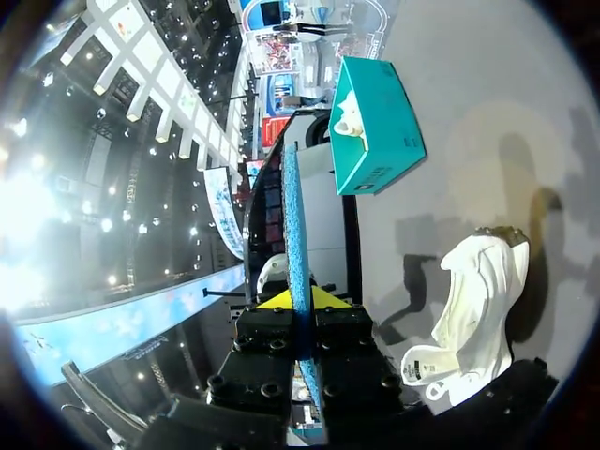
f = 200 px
Input: I'm trying to tell which is farther from the camera, the spot at pixel [209, 357] or the spot at pixel [344, 196].
Output: the spot at pixel [209, 357]
Input: How far is the spot at pixel [344, 196] located from the spot at pixel [285, 46] in feet?
Output: 19.4 ft
Input: What is the distance between the camera and the spot at pixel [206, 85] in feet?
Output: 19.7 ft
Input: How far is the spot at pixel [170, 151] from me, looking through this camera in feet?
Output: 16.0 ft
Input: Camera-wise, the spot at pixel [460, 258] or the spot at pixel [253, 217], which is closer?
Output: the spot at pixel [460, 258]
Input: Give the depth of the spot at pixel [285, 46] relative to the camera. (in feet)
Output: 15.8 ft
Input: I need the actual distance from the spot at pixel [209, 357] to the spot at pixel [170, 151], not the on-screen one. (in feet)
Output: 22.8 ft
